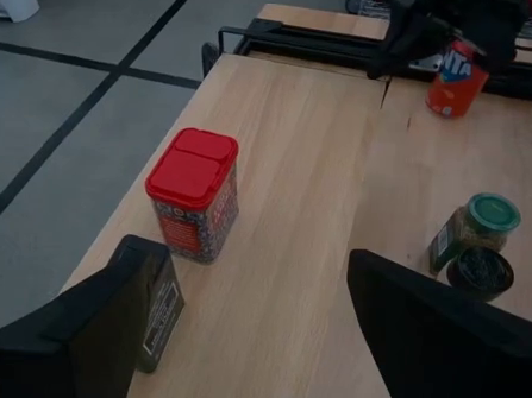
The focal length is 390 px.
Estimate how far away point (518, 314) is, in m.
0.419
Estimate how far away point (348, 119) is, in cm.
39.9
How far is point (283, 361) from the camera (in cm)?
26.0
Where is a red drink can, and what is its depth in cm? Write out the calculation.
Pixel: (461, 77)
Opposite edges: (439, 72), (480, 92)
Span in pixels = sqrt((480 - 439)^2 + (92 - 72)^2) = 46 px
True span ≈ 6.5 cm
Depth = focal length * true span / span in pixels = 390 * 6.5 / 46 = 55.1 cm
